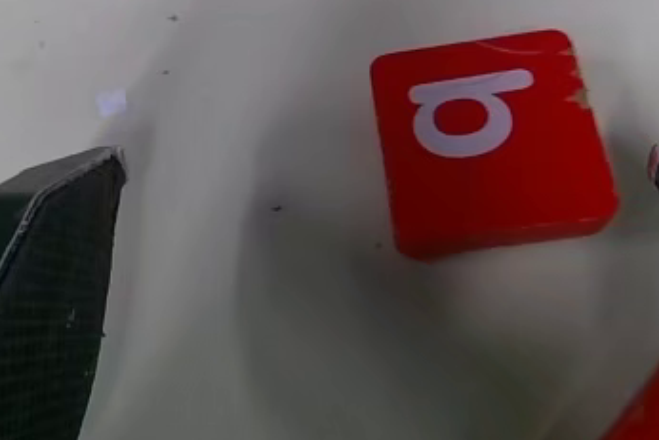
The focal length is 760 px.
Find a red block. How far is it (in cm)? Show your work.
Pixel: (496, 160)
Edge pixels: (383, 159), (595, 127)
Apparent size = √((595 - 383)² + (159 - 127)²) = 214 px
True size ≈ 3.0 cm
Distance from the camera = focal length · true size / apparent size = 760 · 3.0 / 214 = 10.7 cm
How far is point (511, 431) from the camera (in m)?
0.099
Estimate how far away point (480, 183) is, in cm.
10.4
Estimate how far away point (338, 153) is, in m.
0.119
